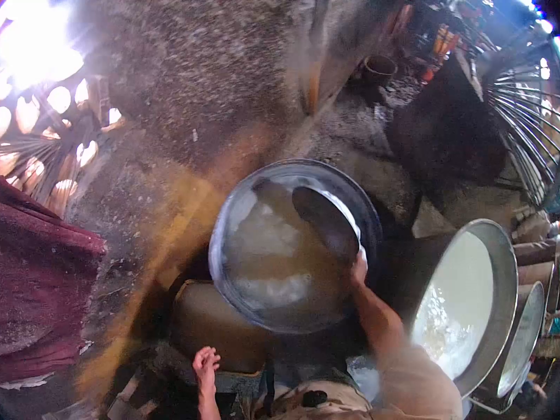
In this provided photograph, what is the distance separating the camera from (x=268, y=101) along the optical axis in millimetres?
726

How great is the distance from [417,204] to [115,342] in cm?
195.9

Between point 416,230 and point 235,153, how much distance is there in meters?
1.213

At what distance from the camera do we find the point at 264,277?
0.797 m

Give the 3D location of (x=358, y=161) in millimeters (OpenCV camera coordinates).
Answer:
(547, -335, 1406)

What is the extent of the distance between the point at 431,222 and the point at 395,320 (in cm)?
111.8

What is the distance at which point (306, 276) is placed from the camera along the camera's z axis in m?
0.745

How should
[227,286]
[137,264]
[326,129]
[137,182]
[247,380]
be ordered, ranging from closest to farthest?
[137,182] < [137,264] < [227,286] < [247,380] < [326,129]

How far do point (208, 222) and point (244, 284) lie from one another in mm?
325

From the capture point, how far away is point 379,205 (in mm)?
1375

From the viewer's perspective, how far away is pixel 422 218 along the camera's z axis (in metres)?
1.214

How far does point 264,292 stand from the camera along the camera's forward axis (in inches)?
30.79

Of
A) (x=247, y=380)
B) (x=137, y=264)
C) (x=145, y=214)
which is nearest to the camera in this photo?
(x=145, y=214)

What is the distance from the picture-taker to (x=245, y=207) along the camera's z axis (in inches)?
31.84

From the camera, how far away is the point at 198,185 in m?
0.684

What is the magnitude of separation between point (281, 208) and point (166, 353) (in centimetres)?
118.3

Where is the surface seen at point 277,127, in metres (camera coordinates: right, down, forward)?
(-0.009, -0.385, 0.961)

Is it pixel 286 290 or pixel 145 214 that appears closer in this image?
pixel 145 214

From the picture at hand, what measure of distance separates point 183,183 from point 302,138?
93.5 cm

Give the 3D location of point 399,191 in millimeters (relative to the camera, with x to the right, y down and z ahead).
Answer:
(827, -129, 1326)

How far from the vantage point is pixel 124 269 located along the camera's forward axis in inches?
21.16

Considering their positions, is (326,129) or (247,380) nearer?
(247,380)
